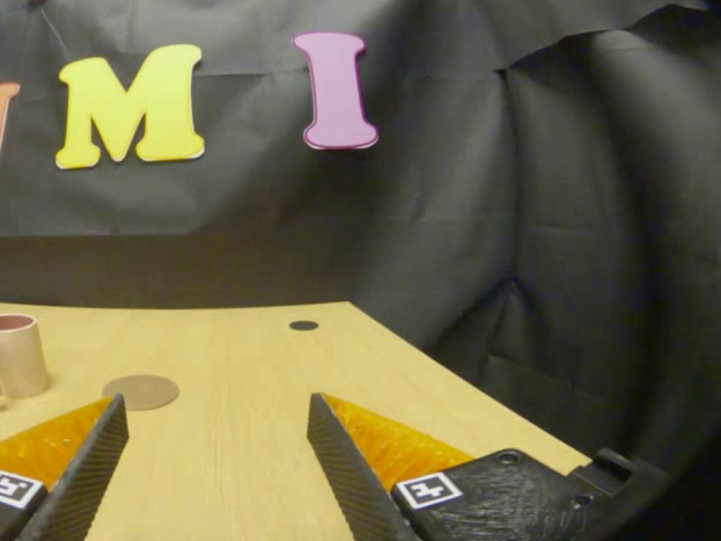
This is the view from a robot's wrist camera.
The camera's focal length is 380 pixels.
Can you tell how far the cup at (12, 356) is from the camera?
~266 millimeters.
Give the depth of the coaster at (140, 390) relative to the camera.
~384 millimeters.
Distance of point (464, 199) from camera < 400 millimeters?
No.
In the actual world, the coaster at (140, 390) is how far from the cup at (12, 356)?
~170 millimeters.
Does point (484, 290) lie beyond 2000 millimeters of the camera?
No.
